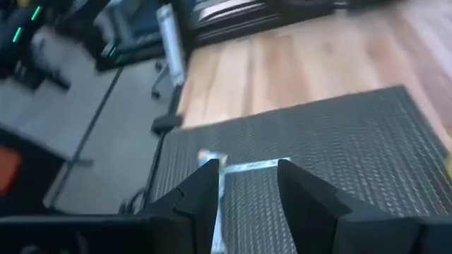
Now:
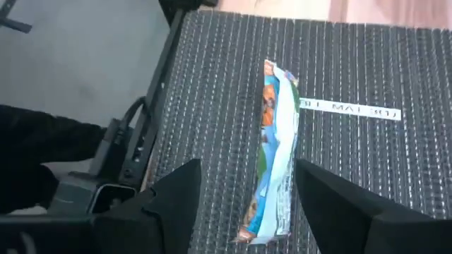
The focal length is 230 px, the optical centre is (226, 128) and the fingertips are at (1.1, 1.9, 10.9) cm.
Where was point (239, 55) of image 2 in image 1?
[194, 152]
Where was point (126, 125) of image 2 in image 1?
[130, 205]
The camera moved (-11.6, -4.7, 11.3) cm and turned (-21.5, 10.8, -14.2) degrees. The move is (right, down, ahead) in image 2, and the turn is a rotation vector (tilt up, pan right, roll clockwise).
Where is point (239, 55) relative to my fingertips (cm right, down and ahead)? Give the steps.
Match in image 1: (194, 152)
Lens distortion: small
Without the rotation = (194, 152) rotated by (21.5, -10.8, 14.2) degrees = (152, 48)
Disparity in x = 152 - 239 = -87 px
Pixels from centre = 152 - 226 = -74 px
Depth = (focal length * move right - pixels from centre * move ahead) / disparity = (230 * (-11.6) - (-74) * 11.3) / (-87) = (-2668 - (-836.2)) / (-87) = -1831.8 / (-87) = 21.1 cm
Right of the camera = (x - centre x) * depth / focal length = (239 - 226) * 21.1 / 230 = 1.2 cm
Down from the camera = (y - centre y) * depth / focal length = (55 - 128) * 21.1 / 230 = -6.7 cm
Offset = (right, down, depth) - fingertips = (1.2, -6.7, 21.1) - (1.1, 1.9, 10.9) = (0.1, -8.6, 10.2) cm
Is that point where the fingertips would close? no
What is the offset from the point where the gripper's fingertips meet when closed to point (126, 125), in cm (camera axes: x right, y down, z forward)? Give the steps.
Match in image 1: (130, 205)
Lens distortion: small
Without the rotation = (130, 205) rotated by (21.5, -10.8, 14.2) degrees = (72, 87)
Disparity in x = 72 - 126 = -54 px
Pixels from centre = 72 - 226 = -154 px
Depth = (focal length * move right - pixels from centre * move ahead) / disparity = (230 * (-11.6) - (-154) * 11.3) / (-54) = (-2668 - (-1740.2)) / (-54) = -927.8 / (-54) = 17.2 cm
Right of the camera = (x - centre x) * depth / focal length = (126 - 226) * 17.2 / 230 = -7.5 cm
Down from the camera = (y - centre y) * depth / focal length = (125 - 128) * 17.2 / 230 = -0.2 cm
Offset = (right, down, depth) - fingertips = (-7.5, -0.2, 17.2) - (1.1, 1.9, 10.9) = (-8.6, -2.1, 6.3) cm
Is that point where the fingertips would close? no
